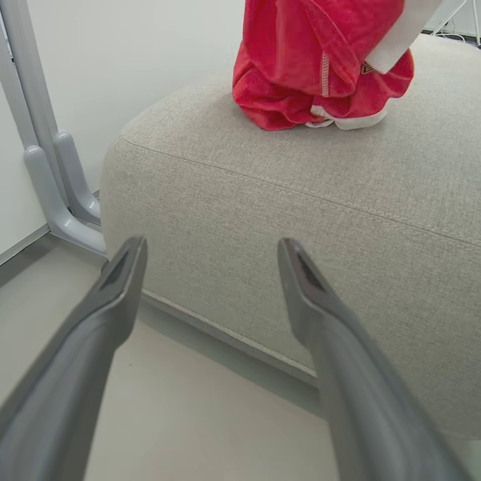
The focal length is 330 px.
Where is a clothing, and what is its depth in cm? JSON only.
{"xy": [308, 67], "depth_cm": 29.2}
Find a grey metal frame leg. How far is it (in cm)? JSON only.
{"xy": [63, 186], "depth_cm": 65.6}
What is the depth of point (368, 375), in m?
0.062
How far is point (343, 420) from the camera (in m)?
0.062
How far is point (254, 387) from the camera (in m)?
0.491
